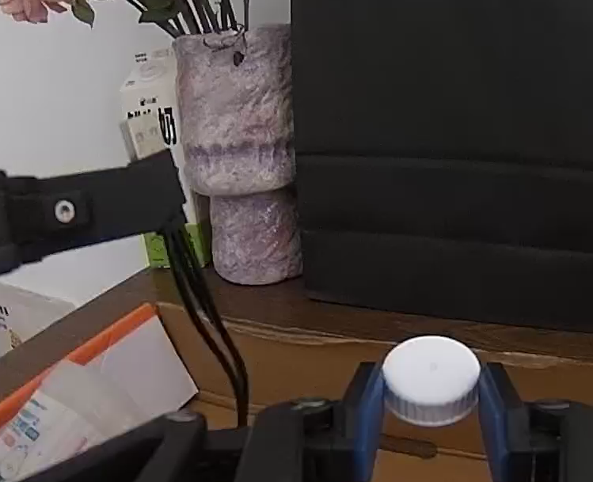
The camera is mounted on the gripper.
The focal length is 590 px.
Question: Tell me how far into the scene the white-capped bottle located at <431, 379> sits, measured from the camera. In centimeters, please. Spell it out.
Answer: Thirteen centimetres.

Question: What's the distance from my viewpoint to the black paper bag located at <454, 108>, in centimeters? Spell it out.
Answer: Forty-one centimetres.

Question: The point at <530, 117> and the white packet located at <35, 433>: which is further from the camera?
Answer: The point at <530, 117>.

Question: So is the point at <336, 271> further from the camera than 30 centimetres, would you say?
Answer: Yes.

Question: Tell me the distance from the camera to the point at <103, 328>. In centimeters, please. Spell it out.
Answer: Fifty-three centimetres.

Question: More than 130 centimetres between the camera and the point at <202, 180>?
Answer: No.

